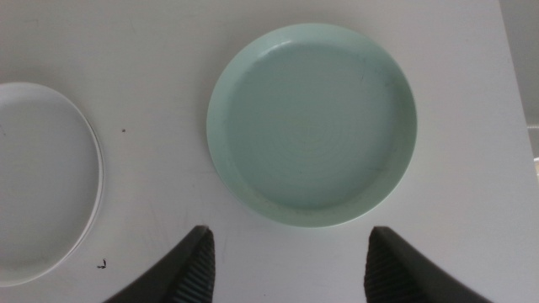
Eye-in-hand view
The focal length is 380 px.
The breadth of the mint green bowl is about 0.186 m.
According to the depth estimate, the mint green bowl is 0.352 m from the camera.
